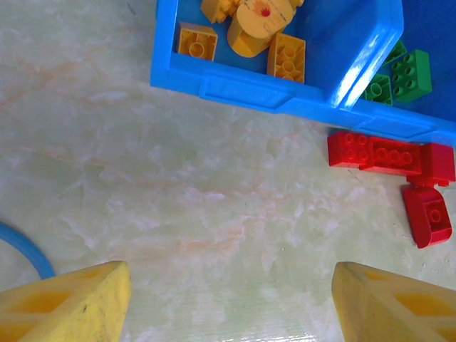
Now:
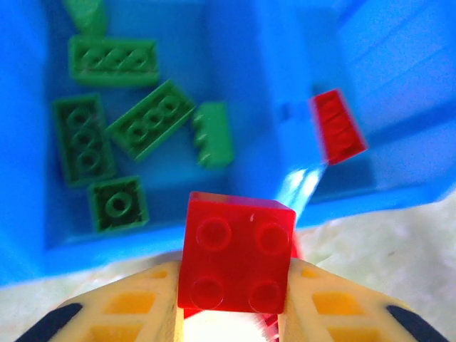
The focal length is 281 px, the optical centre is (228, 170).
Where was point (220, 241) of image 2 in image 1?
moved
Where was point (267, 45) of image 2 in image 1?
out of view
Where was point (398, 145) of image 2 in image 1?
out of view
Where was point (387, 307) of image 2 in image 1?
on the gripper
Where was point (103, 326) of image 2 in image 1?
on the gripper
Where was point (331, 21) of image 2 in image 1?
out of view
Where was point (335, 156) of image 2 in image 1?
out of view
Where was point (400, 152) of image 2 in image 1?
out of view
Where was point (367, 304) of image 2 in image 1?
on the gripper
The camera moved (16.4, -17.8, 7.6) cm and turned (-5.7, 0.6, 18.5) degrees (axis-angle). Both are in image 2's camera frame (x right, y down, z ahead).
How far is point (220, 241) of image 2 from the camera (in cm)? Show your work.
In image 1: it moved, so can't triangulate
Estimated depth: about 7.8 cm
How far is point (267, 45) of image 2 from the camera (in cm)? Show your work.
In image 1: out of view, so can't triangulate
Estimated depth: about 15.0 cm
